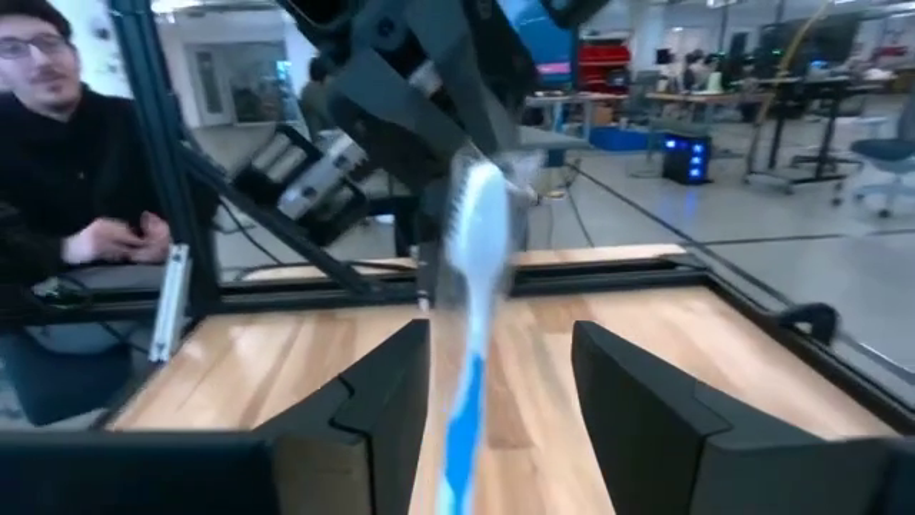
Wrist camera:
**Question:** how far ahead along the gripper direction is the toothbrush near (478, 248)
**Answer:** Approximately 12 millimetres

**Question:** how far left right up down to get on the toothbrush near (478, 248)
**Answer:** Left 6 millimetres, up 18 millimetres

